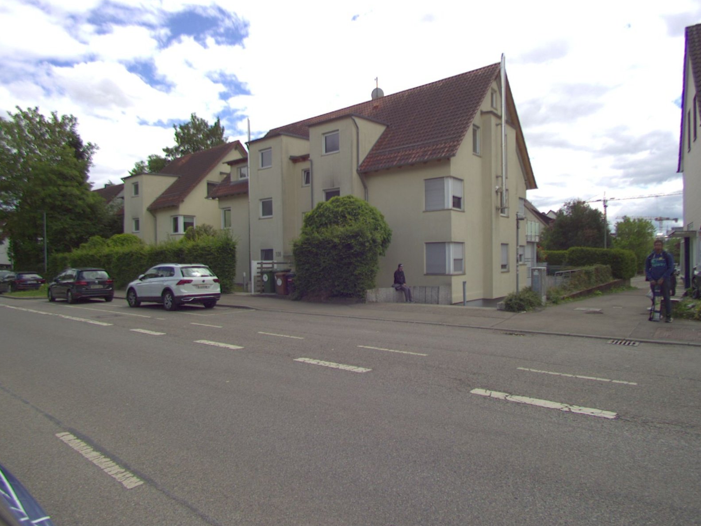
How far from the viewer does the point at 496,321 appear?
1099 centimetres

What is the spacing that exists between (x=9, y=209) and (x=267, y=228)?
33.1 meters

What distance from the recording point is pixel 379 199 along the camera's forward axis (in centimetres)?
2138

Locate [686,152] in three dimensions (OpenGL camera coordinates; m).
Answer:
(17.26, 5.49, -22.46)

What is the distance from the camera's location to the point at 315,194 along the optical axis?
22687 millimetres

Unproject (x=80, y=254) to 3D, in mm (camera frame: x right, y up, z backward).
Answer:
(-19484, 586, -32042)

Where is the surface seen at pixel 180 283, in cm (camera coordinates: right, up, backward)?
(-575, -68, -1502)

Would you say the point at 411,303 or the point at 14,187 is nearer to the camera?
the point at 411,303

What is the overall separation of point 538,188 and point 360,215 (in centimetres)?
1504

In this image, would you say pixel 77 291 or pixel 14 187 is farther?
pixel 14 187

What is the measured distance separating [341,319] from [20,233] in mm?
39364

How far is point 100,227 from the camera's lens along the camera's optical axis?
131 ft

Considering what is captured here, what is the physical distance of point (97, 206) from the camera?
131ft

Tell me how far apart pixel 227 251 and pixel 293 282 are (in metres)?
4.98

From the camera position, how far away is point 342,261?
53.2 ft

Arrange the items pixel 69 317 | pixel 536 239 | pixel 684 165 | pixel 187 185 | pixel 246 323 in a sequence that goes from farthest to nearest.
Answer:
pixel 187 185, pixel 536 239, pixel 684 165, pixel 69 317, pixel 246 323

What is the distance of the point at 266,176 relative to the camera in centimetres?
2503

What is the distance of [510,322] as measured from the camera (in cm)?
1073

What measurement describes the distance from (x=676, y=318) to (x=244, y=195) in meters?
23.6

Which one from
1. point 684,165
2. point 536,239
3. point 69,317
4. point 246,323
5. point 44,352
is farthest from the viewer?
point 536,239

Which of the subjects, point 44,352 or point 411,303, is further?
point 411,303

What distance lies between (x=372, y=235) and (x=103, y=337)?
29.7 feet

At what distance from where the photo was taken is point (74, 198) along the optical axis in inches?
1503
